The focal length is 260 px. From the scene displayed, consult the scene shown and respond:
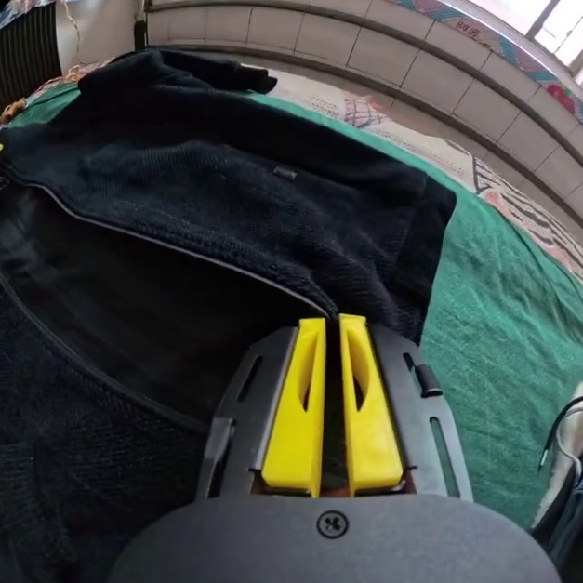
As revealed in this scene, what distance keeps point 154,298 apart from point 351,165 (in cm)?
25.0

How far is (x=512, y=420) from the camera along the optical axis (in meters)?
0.187

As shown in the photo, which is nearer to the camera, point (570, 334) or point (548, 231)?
point (570, 334)

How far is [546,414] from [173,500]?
396 millimetres

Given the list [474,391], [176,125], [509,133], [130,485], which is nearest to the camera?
[130,485]

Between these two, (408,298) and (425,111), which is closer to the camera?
(408,298)

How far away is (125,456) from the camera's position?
13.7 cm

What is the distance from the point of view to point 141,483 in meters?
0.130

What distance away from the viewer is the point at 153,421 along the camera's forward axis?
0.150 meters

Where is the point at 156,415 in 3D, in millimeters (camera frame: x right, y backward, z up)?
(-94, -153, -78)

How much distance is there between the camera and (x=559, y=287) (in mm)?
288

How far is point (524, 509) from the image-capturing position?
0.138 m

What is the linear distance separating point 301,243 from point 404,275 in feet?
0.331

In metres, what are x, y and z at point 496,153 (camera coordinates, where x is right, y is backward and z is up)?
(0.809, -0.791, 0.615)

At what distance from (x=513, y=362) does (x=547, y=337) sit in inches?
4.17

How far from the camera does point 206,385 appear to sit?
0.176 metres

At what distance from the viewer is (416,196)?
0.871 feet

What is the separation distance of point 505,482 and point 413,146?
1.786 ft

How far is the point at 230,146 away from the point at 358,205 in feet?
0.557

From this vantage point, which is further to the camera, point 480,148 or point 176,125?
point 480,148

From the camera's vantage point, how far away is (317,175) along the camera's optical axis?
28.8cm

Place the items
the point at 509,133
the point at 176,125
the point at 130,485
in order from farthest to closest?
the point at 509,133 → the point at 176,125 → the point at 130,485

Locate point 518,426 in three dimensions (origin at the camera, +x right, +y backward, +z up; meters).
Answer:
(0.242, -0.184, -0.140)
